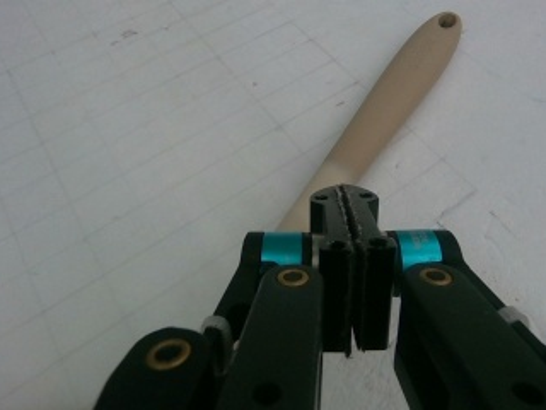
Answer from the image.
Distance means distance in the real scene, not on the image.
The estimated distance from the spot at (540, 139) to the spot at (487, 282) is 7.7 cm.
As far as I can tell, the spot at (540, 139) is 16.0 cm from the camera.
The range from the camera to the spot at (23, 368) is 13.5 cm.
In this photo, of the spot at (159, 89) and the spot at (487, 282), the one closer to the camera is the spot at (487, 282).
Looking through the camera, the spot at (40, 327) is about 14.1 cm away.
